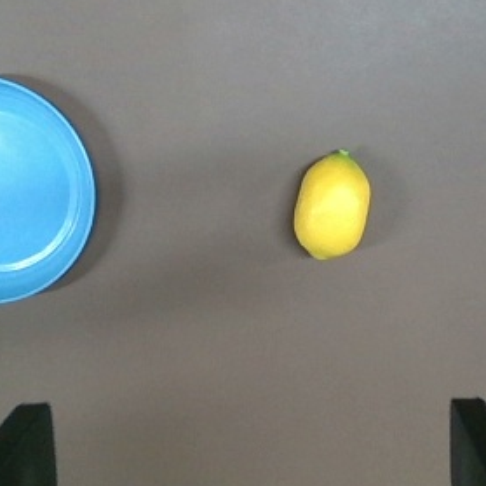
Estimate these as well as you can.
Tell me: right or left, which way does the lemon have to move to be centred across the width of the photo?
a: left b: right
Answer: a: left
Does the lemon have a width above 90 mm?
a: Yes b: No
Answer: b: No
